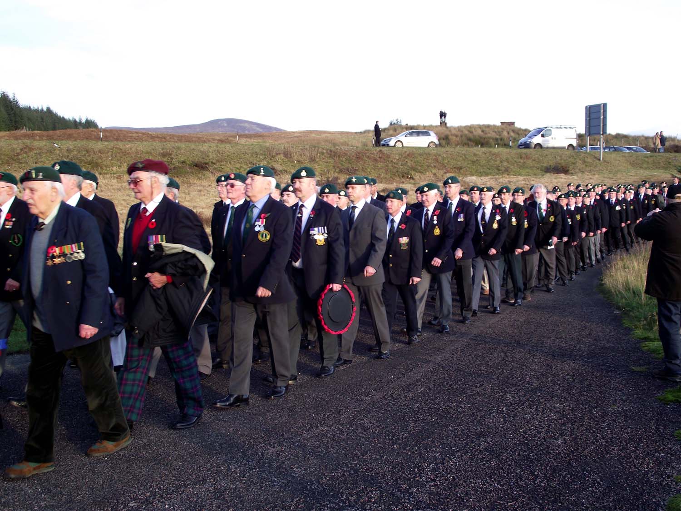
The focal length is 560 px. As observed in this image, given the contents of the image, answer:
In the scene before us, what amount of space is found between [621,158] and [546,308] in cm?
3813

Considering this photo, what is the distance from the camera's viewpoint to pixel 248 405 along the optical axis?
5.40 m

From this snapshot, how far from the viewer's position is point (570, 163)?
39.5 m

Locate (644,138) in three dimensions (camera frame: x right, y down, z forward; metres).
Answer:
(34.65, -13.28, 64.06)

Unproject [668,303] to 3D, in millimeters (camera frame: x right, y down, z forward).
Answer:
(3531, 514, 6066)

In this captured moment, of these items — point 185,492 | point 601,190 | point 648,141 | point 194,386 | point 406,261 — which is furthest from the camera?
point 648,141

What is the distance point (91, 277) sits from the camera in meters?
4.10

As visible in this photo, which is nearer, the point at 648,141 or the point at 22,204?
the point at 22,204

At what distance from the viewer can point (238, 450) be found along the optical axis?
14.3ft

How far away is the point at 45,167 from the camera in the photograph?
166 inches

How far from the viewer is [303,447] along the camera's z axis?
4.39 meters

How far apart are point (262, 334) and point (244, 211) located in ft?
7.61

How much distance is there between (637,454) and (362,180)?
4304 mm

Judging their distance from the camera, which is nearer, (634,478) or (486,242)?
(634,478)

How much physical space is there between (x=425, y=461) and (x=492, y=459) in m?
0.50

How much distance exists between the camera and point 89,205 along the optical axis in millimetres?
5648

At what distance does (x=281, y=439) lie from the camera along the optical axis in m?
4.56

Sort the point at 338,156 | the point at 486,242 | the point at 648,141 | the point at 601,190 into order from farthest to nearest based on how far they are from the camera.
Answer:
the point at 648,141, the point at 338,156, the point at 601,190, the point at 486,242

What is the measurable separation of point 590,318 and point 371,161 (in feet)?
91.7

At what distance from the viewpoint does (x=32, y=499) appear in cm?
368

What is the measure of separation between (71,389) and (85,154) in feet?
91.0

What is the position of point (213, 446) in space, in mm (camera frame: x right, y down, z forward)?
(-1004, 1507, 4438)
